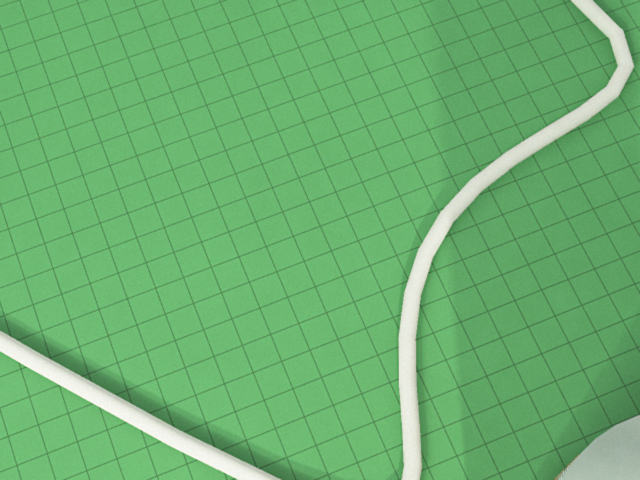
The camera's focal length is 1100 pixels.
Q: Camera distance of pixel 633,475 (centimeters)? Roughly is fine.
A: about 20cm
Q: Compare the depth of pixel 121,402 and pixel 633,427. Which is farther?
A: pixel 121,402
Q: distance from camera to pixel 613,413 (centimeters)? Roughly is fine.
A: about 33cm
